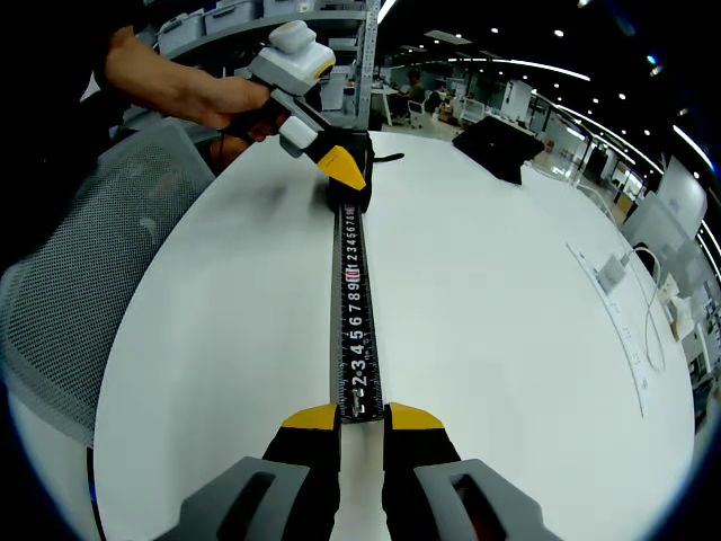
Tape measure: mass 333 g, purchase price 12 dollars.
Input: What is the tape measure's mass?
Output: The tape measure's mass is 333 g.
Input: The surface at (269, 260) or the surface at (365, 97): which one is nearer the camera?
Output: the surface at (269, 260)
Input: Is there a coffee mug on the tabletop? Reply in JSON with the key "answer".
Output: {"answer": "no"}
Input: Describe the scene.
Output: A gripper at the bottom of the view holds the end of a tape measure pulled out across a white table. A person's hand holds another gripper device near the tape's case. An open office with ceiling lights, desks and shelves is in the background.
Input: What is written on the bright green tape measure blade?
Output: The tape measure blade is black rather than bright green, and it is marked with numbers.
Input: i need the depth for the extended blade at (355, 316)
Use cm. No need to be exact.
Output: about 15 centimeters
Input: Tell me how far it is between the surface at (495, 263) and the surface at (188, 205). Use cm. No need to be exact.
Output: about 44 centimeters
